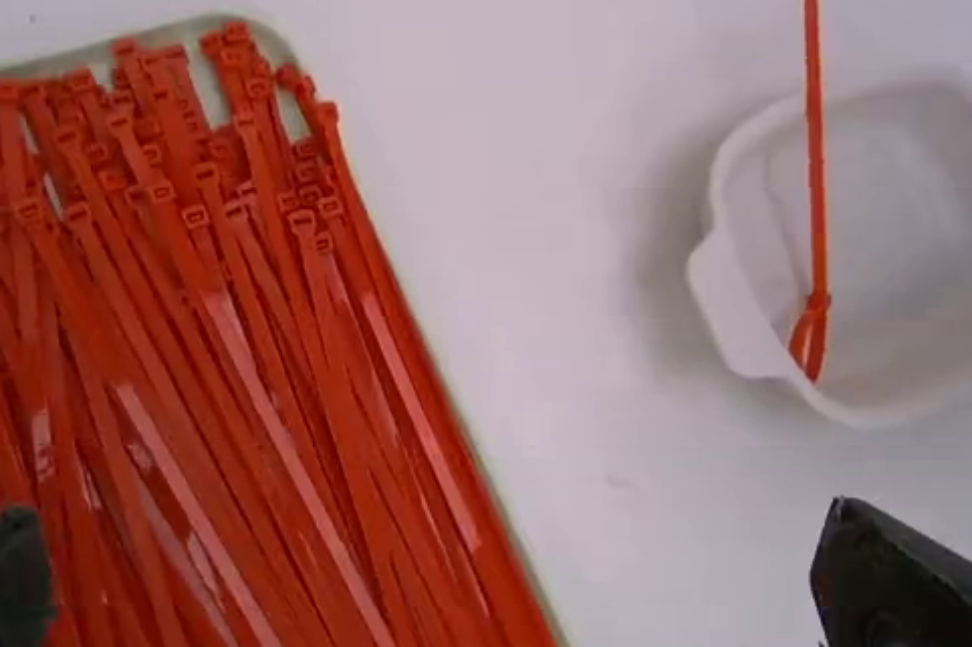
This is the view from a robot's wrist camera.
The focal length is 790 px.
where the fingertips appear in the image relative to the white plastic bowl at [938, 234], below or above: Below.
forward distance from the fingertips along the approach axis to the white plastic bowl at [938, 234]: 29.9 centimeters.
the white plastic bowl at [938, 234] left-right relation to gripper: Right.
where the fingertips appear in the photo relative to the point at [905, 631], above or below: Above.
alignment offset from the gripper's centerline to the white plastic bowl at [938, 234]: Right by 26.3 centimeters / down by 9.4 centimeters.
